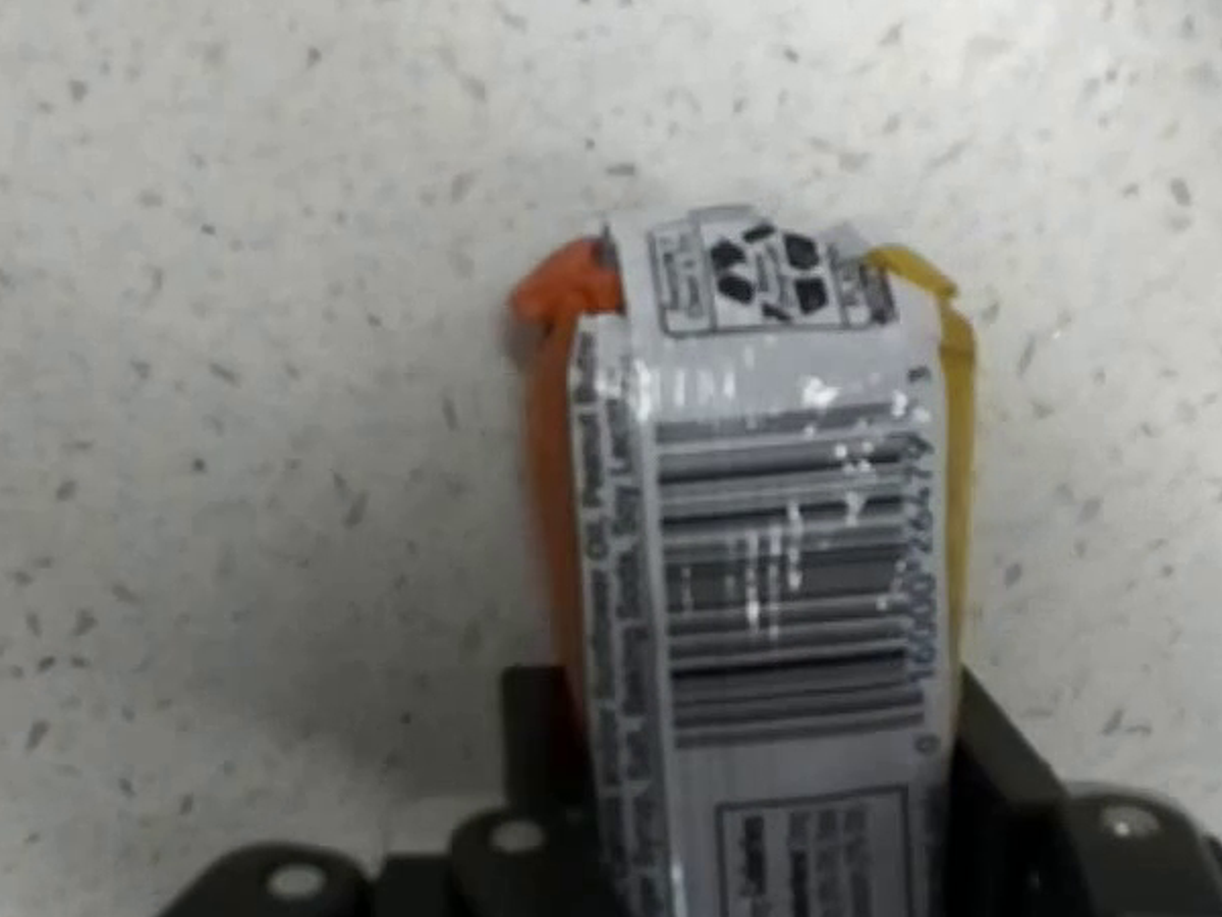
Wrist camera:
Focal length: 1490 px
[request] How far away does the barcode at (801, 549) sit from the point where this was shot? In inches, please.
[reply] I'd say 6 in.
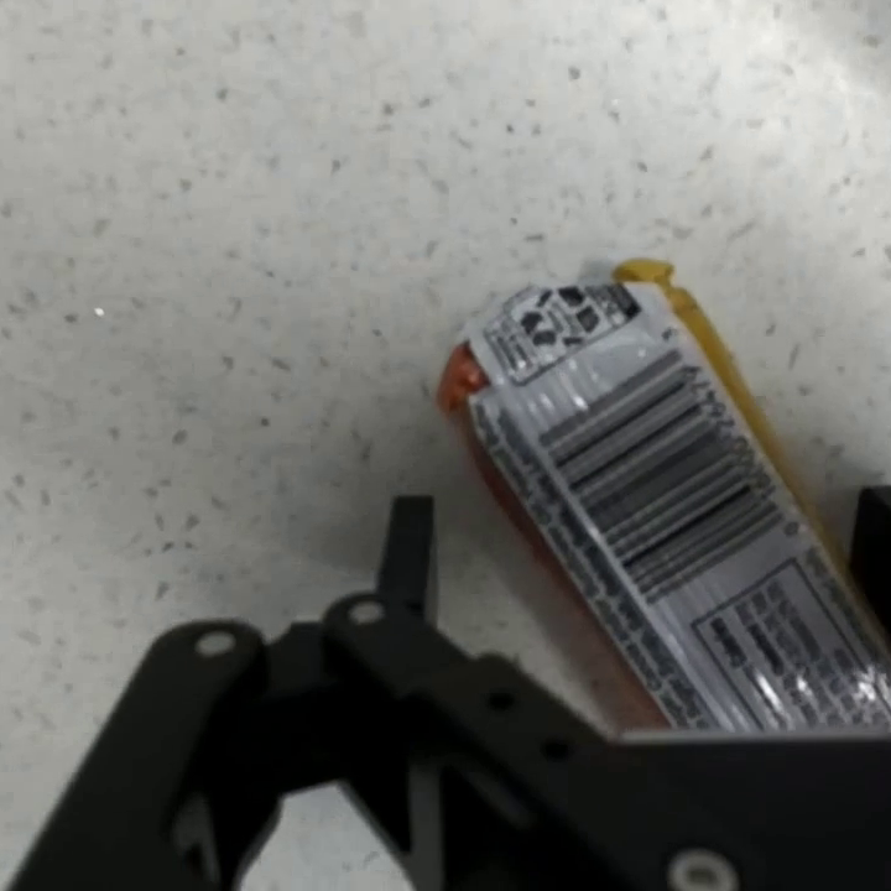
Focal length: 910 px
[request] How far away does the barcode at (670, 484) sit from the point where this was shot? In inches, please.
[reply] I'd say 6 in.
